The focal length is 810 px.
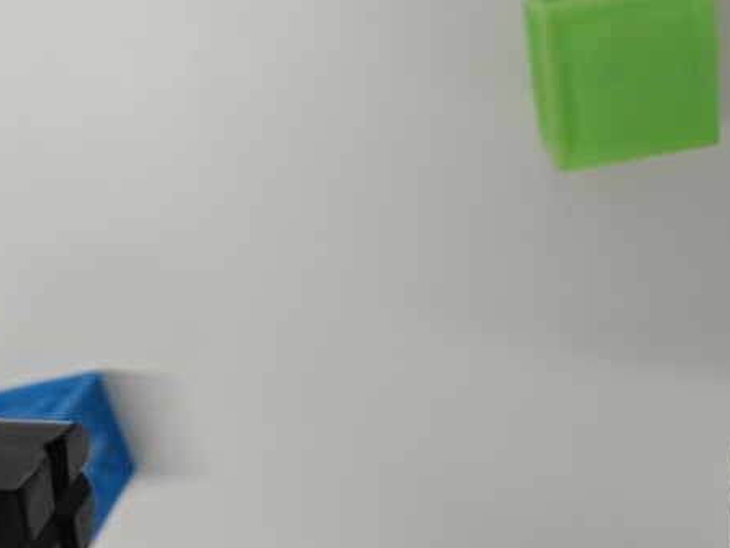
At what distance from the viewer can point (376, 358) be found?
14.10 inches

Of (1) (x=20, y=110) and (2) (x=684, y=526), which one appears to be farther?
(2) (x=684, y=526)

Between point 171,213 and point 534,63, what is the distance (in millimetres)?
158

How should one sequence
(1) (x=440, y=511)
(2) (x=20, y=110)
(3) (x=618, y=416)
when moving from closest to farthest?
(2) (x=20, y=110)
(3) (x=618, y=416)
(1) (x=440, y=511)

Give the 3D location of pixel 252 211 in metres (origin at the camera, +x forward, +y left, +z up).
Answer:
(0.338, 0.046, 0.026)

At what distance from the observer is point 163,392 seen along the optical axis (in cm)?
37.4

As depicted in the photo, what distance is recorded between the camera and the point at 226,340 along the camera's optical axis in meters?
0.361

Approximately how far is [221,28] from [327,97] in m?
0.047

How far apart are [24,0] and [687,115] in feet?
0.801

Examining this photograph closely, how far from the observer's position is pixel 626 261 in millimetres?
331

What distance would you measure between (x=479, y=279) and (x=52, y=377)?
0.193m

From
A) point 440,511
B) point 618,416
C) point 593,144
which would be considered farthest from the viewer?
point 440,511

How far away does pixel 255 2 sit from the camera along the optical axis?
30.7 cm

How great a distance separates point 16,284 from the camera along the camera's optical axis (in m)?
0.360

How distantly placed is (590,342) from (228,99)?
18.1 centimetres

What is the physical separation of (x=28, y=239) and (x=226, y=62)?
0.375 feet

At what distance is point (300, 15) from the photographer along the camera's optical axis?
30.7 centimetres

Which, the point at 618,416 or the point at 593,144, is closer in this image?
the point at 593,144

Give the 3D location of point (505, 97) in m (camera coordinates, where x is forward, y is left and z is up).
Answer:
(0.311, -0.054, 0.069)

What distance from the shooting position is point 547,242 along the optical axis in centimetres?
33.1

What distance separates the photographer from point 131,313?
0.360 metres

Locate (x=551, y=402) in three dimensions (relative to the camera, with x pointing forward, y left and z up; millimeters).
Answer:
(358, -82, -57)
